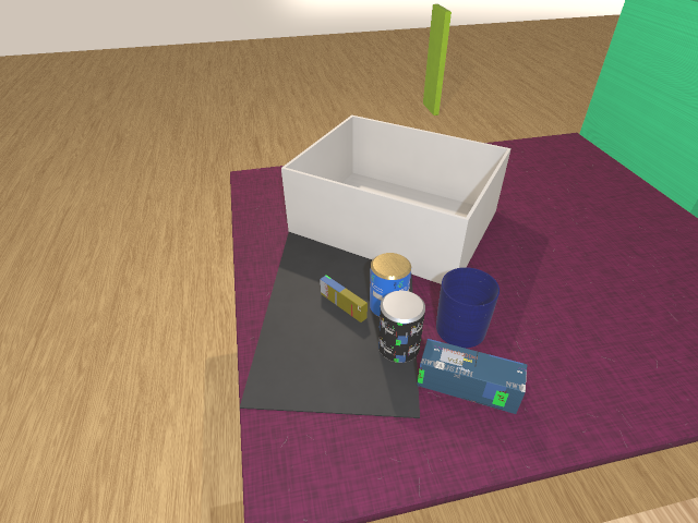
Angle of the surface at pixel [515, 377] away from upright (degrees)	90
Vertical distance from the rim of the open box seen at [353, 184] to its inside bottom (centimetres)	17
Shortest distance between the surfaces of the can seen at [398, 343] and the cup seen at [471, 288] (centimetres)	4
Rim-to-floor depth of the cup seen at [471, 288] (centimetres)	11
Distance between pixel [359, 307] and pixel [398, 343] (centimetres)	12
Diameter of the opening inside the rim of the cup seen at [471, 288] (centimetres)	9
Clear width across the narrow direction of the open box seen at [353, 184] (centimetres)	31
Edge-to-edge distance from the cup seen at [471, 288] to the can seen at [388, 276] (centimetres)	6
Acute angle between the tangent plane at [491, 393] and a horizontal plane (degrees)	90
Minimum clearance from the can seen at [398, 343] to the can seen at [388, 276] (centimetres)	3
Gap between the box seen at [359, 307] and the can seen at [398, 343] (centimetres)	5
